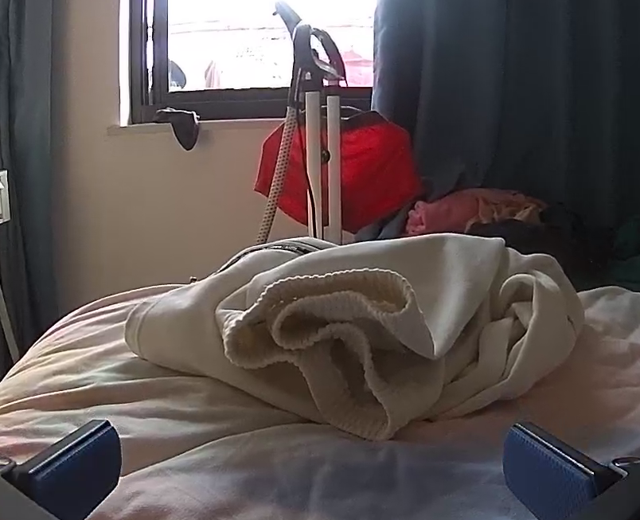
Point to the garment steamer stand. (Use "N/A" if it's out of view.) <314, 128>
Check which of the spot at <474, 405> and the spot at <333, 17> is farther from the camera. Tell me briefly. The spot at <333, 17>, I'd say.
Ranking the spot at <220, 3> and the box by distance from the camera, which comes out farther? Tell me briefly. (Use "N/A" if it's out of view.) N/A
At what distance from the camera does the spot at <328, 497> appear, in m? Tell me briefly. Roughly 0.36 m from the viewpoint.
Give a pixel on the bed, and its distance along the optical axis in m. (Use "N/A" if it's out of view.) <230, 471>, 0.38 m
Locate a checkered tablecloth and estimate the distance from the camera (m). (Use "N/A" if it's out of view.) N/A
